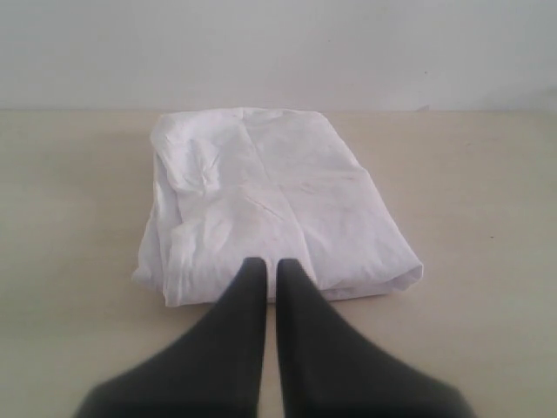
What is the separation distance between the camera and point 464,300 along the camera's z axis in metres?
0.369

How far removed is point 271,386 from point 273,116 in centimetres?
36.2

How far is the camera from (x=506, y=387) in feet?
0.998

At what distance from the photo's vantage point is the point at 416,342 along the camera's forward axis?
33.0 centimetres

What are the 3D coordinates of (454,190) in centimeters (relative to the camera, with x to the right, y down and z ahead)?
(20.9, 0.1, 50.7)

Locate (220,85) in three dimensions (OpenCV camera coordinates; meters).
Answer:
(-0.084, -0.155, 0.638)

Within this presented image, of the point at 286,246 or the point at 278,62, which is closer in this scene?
the point at 286,246

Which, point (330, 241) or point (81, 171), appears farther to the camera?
point (81, 171)

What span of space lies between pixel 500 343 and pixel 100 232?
1.183 ft

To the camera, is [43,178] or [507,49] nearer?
[43,178]

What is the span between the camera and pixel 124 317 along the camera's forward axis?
0.333 m

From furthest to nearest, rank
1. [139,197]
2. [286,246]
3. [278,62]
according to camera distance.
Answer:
[278,62], [139,197], [286,246]

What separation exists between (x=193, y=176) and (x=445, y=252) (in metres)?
0.255

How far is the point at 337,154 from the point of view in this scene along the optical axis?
1.580ft

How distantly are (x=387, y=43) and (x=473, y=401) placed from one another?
0.490m

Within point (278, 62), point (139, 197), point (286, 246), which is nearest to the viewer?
point (286, 246)

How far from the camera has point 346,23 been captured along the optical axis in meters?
0.600

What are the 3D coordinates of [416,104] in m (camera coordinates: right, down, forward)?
(0.231, -0.140, 0.711)

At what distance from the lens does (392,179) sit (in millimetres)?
523

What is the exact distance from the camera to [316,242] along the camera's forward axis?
0.338 meters

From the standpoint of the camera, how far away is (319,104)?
0.686 metres

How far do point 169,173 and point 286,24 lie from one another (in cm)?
30.8

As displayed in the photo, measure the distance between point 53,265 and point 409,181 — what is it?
389 mm
